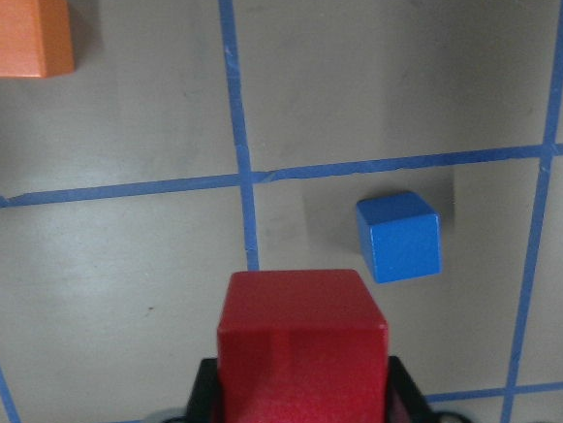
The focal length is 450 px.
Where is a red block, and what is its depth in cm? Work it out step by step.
Location: (303, 335)
Edge pixels: (219, 360), (387, 360)
Size in the image = 387 - 219 = 168 px
True size ≈ 4.9 cm
Distance = focal length * true size / size in the image = 450 * 4.9 / 168 = 13.1 cm
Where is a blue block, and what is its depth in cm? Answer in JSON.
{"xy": [397, 224], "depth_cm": 31.4}
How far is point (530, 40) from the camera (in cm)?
31.8
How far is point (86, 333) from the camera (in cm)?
39.9
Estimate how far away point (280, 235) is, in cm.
36.8
